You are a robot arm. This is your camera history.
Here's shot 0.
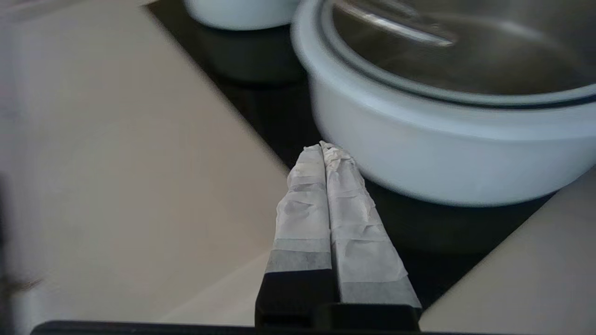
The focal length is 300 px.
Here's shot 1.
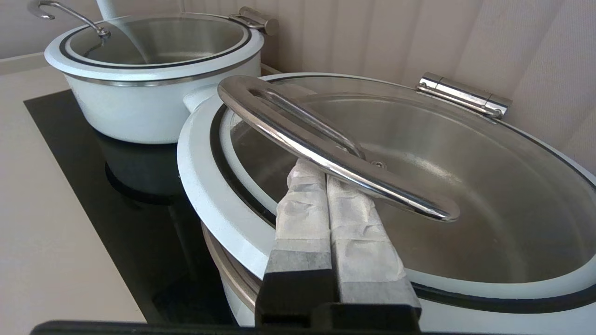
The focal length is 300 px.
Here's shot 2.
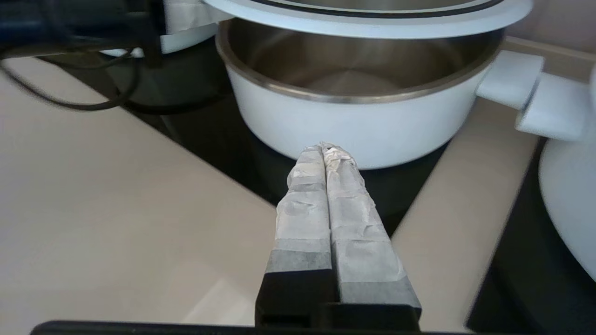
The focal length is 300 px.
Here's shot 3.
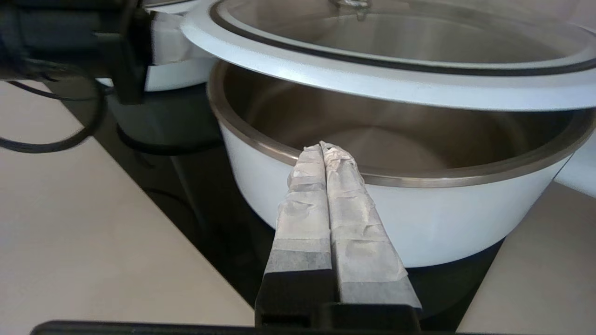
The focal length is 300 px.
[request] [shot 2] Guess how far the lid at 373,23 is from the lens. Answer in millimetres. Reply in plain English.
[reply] Looks like 217 millimetres.
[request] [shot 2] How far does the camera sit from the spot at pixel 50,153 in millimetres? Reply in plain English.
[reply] 407 millimetres, roughly.
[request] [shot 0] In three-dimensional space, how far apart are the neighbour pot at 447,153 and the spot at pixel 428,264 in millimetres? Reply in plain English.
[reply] Roughly 97 millimetres.
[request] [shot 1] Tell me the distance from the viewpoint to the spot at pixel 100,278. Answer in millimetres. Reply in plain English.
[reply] Somewhere near 305 millimetres.
